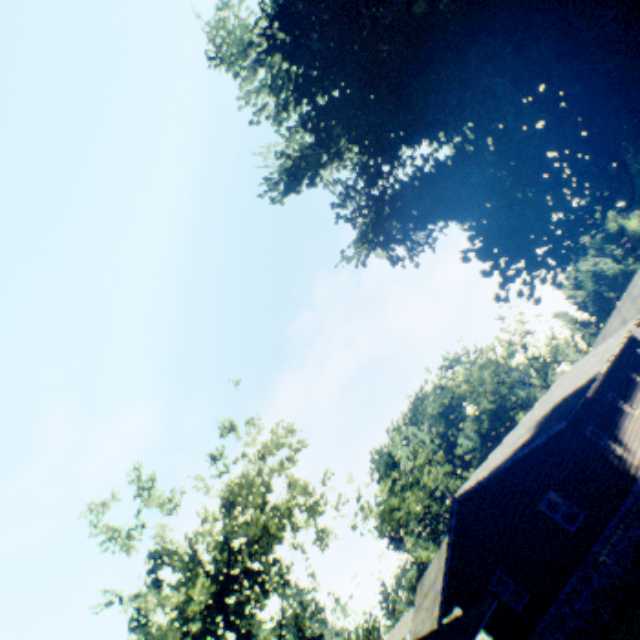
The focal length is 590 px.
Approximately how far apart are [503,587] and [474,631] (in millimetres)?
19271

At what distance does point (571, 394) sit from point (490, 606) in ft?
55.9

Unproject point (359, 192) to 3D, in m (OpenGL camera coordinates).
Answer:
(2.11, 6.76, -30.12)

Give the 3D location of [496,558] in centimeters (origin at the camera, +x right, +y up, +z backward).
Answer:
(807, -1061, -2743)

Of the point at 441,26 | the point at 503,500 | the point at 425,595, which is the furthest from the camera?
the point at 425,595

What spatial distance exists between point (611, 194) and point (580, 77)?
22.0ft

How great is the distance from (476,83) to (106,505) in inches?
931

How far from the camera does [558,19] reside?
67.0ft

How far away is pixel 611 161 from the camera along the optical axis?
24.0m

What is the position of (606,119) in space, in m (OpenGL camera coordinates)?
(11.28, 7.89, -21.42)

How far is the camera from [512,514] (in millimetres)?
26476

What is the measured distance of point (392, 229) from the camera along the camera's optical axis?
104 ft

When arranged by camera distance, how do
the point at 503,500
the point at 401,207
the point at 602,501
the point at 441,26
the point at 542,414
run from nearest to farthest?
the point at 441,26 < the point at 602,501 < the point at 503,500 < the point at 401,207 < the point at 542,414

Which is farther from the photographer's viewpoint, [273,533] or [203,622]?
[273,533]

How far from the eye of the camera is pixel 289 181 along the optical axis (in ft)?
110

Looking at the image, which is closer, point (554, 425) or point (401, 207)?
point (554, 425)

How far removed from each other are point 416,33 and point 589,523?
68.3 ft

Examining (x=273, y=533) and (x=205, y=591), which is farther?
(x=273, y=533)

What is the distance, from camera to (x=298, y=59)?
87.4 ft

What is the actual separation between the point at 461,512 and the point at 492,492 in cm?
204

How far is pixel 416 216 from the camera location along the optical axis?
28.7 meters

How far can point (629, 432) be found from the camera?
27381mm

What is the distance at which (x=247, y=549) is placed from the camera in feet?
107
